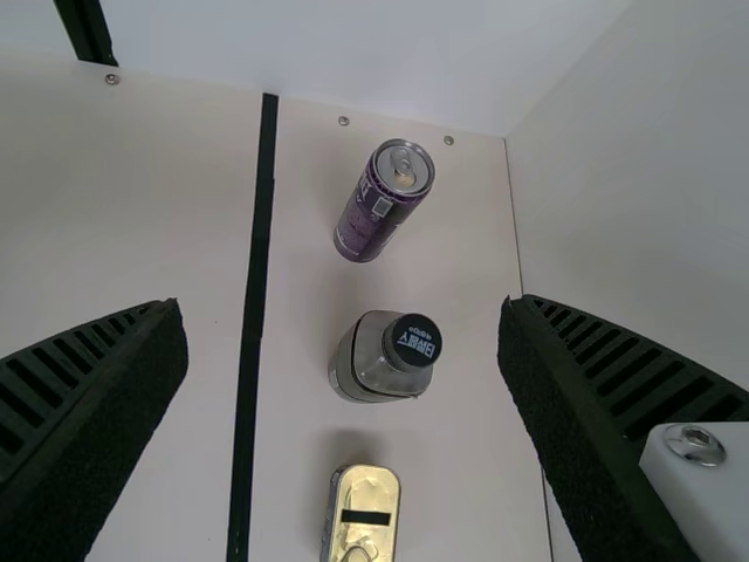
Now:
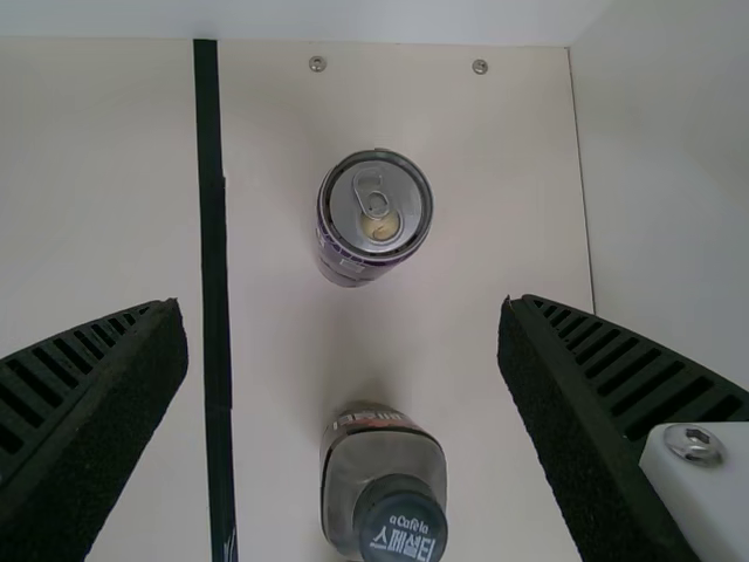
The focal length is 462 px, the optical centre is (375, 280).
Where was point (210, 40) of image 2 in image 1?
[274, 95]
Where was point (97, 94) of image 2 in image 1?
[194, 114]
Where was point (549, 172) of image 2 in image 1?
[492, 211]
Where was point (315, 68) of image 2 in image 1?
[342, 123]
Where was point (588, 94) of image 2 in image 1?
[517, 165]
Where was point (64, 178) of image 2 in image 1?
[162, 162]
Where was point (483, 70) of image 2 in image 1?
[451, 143]
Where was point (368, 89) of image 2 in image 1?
[376, 141]
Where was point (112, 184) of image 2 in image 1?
[196, 171]
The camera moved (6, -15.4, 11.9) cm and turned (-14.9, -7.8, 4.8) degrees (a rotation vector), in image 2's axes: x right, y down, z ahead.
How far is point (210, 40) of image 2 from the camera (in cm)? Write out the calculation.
Match in image 1: (274, 95)
Lens distortion: small
With the camera's turn undone = (274, 95) rotated by (14.9, 7.8, -4.8) degrees = (306, -49)
Parallax in x = 306 - 210 = 96 px
Pixels from centre = 306 - 375 = -69 px
Depth = (focal length · move right - pixels from centre · move ahead) / parallax = (462 · 6 - (-69) · 11.9) / 96 = (2772 - (-821.1)) / 96 = 3593.1 / 96 = 37.4 cm
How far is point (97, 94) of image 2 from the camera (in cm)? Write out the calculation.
Match in image 1: (194, 114)
Lens distortion: small
With the camera's turn undone = (194, 114) rotated by (14.9, 7.8, -4.8) degrees = (225, -11)
Parallax in x = 225 - 97 = 128 px
Pixels from centre = 225 - 375 = -150 px
Depth = (focal length · move right - pixels from centre · move ahead) / parallax = (462 · 6 - (-150) · 11.9) / 128 = (2772 - (-1785)) / 128 = 4557 / 128 = 35.6 cm
